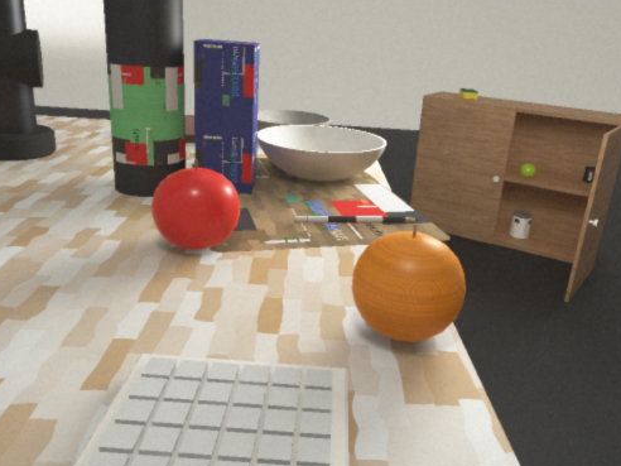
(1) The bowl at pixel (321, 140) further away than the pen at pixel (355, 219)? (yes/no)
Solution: Yes.
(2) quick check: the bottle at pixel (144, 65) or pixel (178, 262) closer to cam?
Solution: Pixel (178, 262) is nearer the lens.
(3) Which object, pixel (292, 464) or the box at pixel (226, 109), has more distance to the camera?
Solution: The box at pixel (226, 109) is farther.
